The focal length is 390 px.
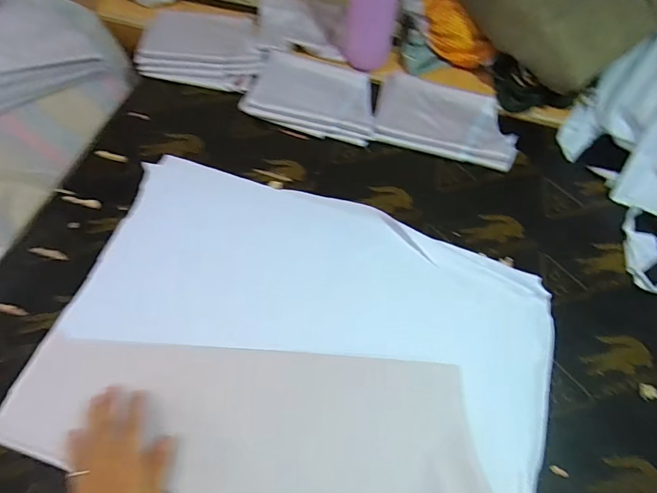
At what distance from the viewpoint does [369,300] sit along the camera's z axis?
1.938 feet

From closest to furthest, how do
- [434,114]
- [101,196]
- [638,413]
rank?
[638,413] < [101,196] < [434,114]

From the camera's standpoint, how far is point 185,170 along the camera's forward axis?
677 mm

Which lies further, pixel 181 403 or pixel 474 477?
pixel 181 403

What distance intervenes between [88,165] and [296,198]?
37.6cm

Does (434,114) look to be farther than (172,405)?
Yes

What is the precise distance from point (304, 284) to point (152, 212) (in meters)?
0.265

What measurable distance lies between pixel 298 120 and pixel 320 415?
1.703 feet

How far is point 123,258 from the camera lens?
59.1cm

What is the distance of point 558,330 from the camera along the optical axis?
590 mm

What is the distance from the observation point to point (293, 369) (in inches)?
23.21

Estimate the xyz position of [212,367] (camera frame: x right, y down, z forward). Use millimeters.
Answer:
(-172, 180, 587)

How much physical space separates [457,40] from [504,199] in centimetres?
33.8

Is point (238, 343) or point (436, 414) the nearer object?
point (436, 414)

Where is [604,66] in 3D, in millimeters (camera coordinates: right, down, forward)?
(490, -319, 690)

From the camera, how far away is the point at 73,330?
55.0 centimetres

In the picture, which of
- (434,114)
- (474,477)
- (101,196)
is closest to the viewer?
(474,477)

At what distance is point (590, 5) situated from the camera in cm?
61.9

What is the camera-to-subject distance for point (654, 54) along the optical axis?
654 mm

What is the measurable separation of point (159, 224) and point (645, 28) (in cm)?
85.0

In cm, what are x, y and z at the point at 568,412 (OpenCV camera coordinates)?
(33.1, 22.9, 53.5)

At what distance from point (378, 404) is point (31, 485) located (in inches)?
16.97

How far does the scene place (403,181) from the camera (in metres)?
0.706
